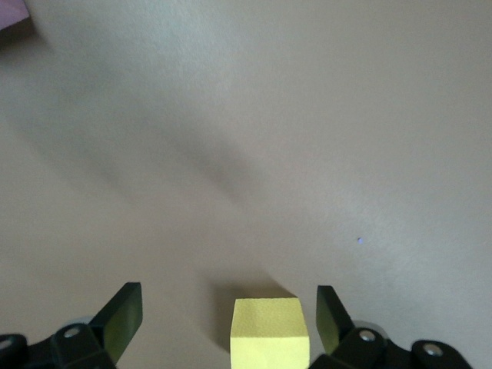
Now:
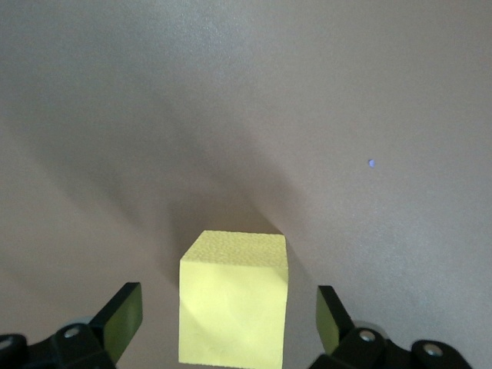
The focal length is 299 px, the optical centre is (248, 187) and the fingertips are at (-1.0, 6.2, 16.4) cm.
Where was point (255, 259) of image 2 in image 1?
[283, 329]
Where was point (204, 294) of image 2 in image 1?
[249, 360]
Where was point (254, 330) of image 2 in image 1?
out of view
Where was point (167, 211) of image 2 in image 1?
[207, 283]
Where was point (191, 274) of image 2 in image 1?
[238, 347]
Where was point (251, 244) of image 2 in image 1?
[276, 312]
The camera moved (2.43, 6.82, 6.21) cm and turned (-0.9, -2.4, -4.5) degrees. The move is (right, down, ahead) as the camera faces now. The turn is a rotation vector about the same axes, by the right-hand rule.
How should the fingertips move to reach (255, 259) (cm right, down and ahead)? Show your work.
Match in image 1: (283, 329)
Lens distortion: small
With the camera's turn undone = (283, 329) rotated by (0.9, 2.4, 4.5) degrees = (284, 327)
Disparity in y = 327 - 259 = 68 px
Pixels from centre = 327 - 187 = 140 px
Depth = (focal length * move down - pixels from centre * move ahead) / disparity = (299 * 6.82 - 140 * 6.21) / 68 = (2039.18 - 869.4) / 68 = 1169.78 / 68 = 17.2 cm
Right of the camera = (x - centre x) * depth / focal length = (255 - 248) * 17.2 / 299 = 0.4 cm
Down from the camera = (y - centre y) * depth / focal length = (259 - 187) * 17.2 / 299 = 4.1 cm
Offset = (right, down, depth) - fingertips = (0.4, 4.1, 17.2) - (-1.0, 6.2, 16.4) = (1.4, -2.1, 0.8) cm
Between the fingers? no
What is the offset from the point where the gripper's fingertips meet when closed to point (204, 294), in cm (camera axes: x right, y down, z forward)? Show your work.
Match in image 1: (249, 360)
Lens distortion: small
With the camera's turn undone = (249, 360) rotated by (0.9, 2.4, 4.5) degrees = (248, 354)
Disparity in y = 354 - 294 = 60 px
Pixels from centre = 354 - 187 = 167 px
Depth = (focal length * move down - pixels from centre * move ahead) / disparity = (299 * 6.82 - 167 * 6.21) / 60 = (2039.18 - 1037.07) / 60 = 1002.11 / 60 = 16.7 cm
Right of the camera = (x - centre x) * depth / focal length = (204 - 248) * 16.7 / 299 = -2.5 cm
Down from the camera = (y - centre y) * depth / focal length = (294 - 187) * 16.7 / 299 = 6.0 cm
Offset = (right, down, depth) - fingertips = (-2.5, 6.0, 16.7) - (-1.0, 6.2, 16.4) = (-1.5, -0.2, 0.3) cm
Between the fingers? yes
